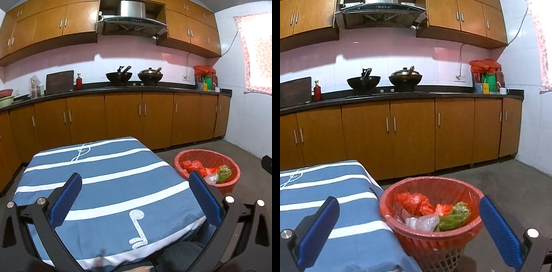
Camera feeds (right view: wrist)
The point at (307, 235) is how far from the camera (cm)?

Approximately 6.2 cm.

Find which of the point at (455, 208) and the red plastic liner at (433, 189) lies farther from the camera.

The red plastic liner at (433, 189).

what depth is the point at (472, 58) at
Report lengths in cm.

Approximately 202.0 cm.

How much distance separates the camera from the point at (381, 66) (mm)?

Approximately 1727 mm.

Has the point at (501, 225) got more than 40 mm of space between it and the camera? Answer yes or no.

Yes.

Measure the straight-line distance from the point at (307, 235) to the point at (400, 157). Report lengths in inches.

Approximately 53.3 in.

